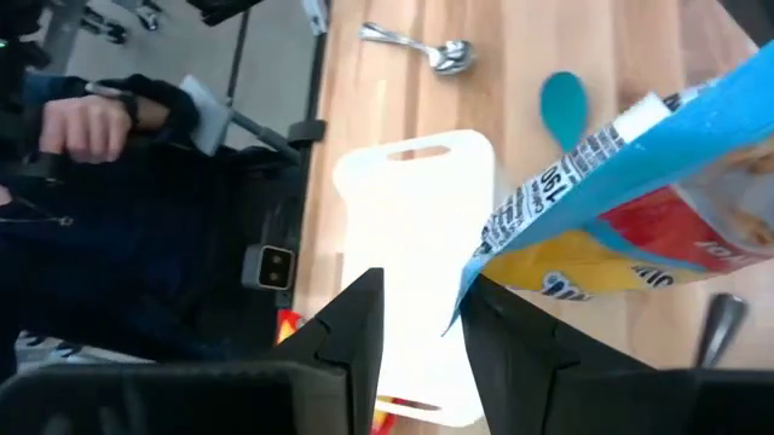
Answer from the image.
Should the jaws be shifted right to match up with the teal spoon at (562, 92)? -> Yes.
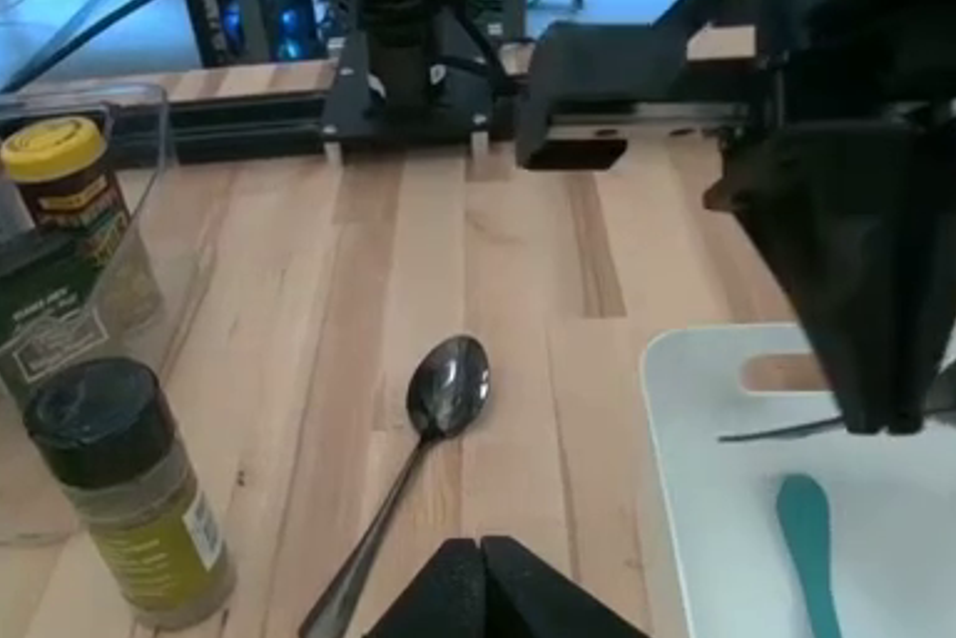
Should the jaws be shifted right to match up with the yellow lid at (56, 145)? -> No.
